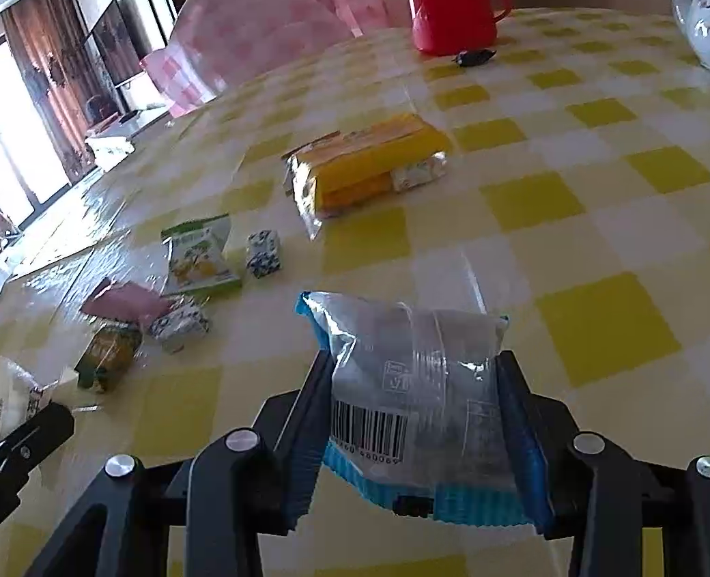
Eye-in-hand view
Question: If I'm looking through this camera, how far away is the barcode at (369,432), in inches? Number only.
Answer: 4.0

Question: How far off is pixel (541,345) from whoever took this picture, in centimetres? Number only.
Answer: 17.3

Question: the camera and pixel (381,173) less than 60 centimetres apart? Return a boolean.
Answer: true

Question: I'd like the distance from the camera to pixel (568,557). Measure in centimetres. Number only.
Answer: 10.7

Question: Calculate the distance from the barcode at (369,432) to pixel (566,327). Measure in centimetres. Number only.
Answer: 12.0

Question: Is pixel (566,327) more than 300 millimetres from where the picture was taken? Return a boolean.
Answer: false

